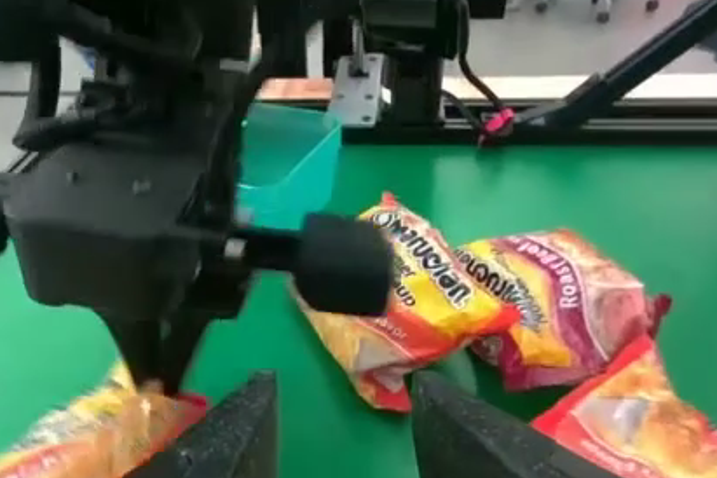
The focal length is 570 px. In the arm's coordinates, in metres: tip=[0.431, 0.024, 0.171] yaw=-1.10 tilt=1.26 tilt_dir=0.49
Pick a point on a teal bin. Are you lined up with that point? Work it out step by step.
Teal bin: pixel (292, 135)
Where the gripper would land if it went straight down: below the picture
Offset right in the picture ≈ -0.022 m
Offset up in the picture ≈ 0.403 m
Picture right, in the arm's axes = (cos(yaw), sin(yaw)) = (cos(-1.10), sin(-1.10)) = (0.454, -0.891)
Picture up, in the arm's axes = (-sin(yaw), cos(yaw)) = (0.891, 0.454)
Move = offset right × picture right + offset up × picture up = -0.022 × (0.454, -0.891) + 0.403 × (0.891, 0.454) = (0.349, 0.203) m
Target = tip + move = (0.431, 0.024) + (0.349, 0.203) = (0.780, 0.227) m
Length of the move = √(0.349² + 0.203²) = 0.404 m
Lined up (within 0.02 m)? 0.404 ≥ 0.02, so no
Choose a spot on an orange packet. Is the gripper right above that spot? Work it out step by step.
Orange packet: pixel (442, 311)
Where the gripper would land if it went straight down: below the picture
Offset right in the picture ≈ 0.058 m
Offset up in the picture ≈ 0.149 m
Picture right, in the arm's axes = (cos(yaw), sin(yaw)) = (cos(-1.10), sin(-1.10)) = (0.454, -0.891)
Picture up, in the arm's axes = (-sin(yaw), cos(yaw)) = (0.891, 0.454)
Move = offset right × picture right + offset up × picture up = 0.058 × (0.454, -0.891) + 0.149 × (0.891, 0.454) = (0.159, 0.016) m
Target = tip + move = (0.431, 0.024) + (0.159, 0.016) = (0.590, 0.040) m
Length of the move = √(0.159² + 0.016²) = 0.160 m
Lined up (within 0.02 m)? 0.160 ≥ 0.02, so no
